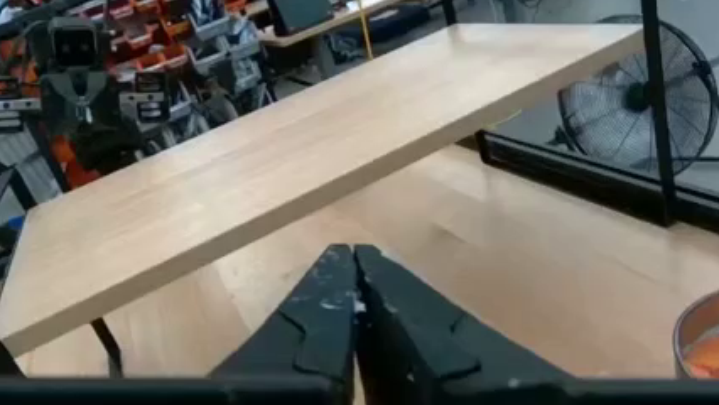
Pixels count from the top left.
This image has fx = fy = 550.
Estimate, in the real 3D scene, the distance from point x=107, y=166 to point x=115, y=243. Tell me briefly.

A straight line from point x=107, y=166 to point x=115, y=243 would be 0.443 meters long.

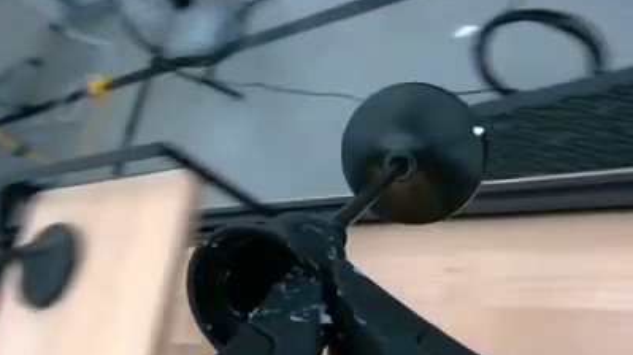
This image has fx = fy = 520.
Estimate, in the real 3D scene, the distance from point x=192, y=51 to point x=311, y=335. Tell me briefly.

A straight line from point x=192, y=51 to point x=311, y=335 would be 2.075 meters long.

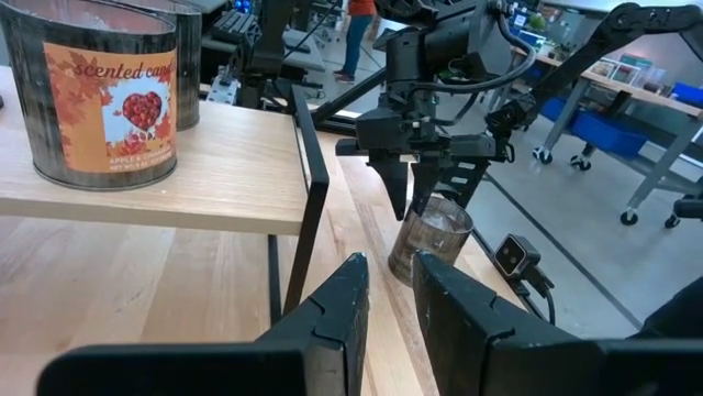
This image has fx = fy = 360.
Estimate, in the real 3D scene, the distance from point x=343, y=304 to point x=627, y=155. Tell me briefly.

A straight line from point x=343, y=304 to point x=627, y=155 would be 3.790 meters long.

